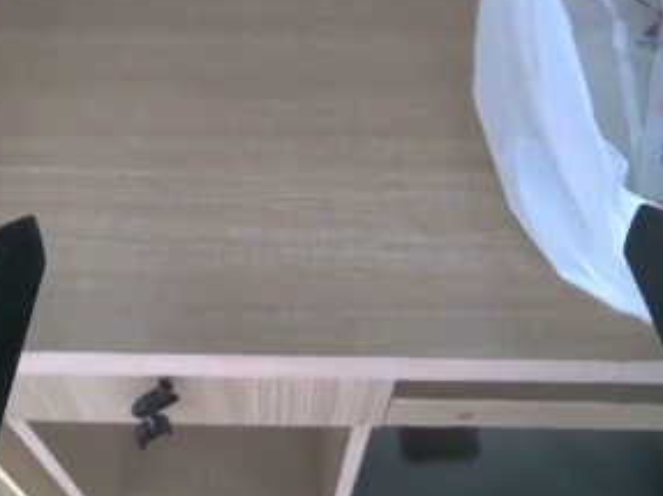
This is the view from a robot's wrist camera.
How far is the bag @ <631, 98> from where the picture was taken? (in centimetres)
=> roughly 54.7 centimetres
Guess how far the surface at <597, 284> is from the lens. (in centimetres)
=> roughly 41.3 centimetres
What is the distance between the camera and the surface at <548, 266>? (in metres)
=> roughly 0.464 metres
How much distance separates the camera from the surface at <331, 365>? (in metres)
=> roughly 0.419 metres
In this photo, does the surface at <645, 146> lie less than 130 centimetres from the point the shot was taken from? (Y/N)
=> Y
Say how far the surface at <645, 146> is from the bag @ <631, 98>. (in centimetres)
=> roughly 4.5 centimetres
